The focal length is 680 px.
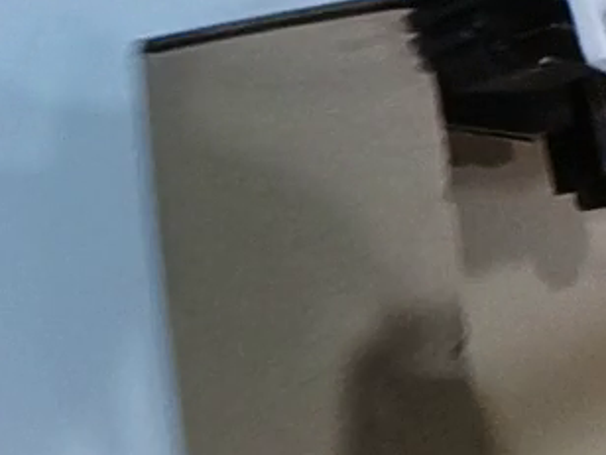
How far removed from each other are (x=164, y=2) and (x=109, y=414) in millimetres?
343

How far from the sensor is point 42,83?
45.6cm

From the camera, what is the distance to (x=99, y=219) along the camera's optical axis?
413 mm

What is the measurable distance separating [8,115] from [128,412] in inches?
8.91

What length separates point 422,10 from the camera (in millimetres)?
116

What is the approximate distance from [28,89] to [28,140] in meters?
0.048

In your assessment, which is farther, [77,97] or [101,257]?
[77,97]

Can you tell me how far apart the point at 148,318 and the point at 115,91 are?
0.583 ft

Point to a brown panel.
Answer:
(321, 322)

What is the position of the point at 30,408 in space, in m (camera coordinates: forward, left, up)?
(0.340, 0.146, -0.101)

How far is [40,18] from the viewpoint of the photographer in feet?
1.604

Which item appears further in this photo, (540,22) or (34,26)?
(34,26)

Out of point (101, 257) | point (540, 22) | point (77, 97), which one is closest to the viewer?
point (540, 22)

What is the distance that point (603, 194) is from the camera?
0.179 m

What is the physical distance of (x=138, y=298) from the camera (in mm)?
393

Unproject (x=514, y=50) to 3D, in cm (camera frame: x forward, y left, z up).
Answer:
(10.9, -3.7, 2.9)

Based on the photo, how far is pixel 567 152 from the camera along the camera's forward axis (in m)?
0.187

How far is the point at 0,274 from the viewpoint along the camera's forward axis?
374mm
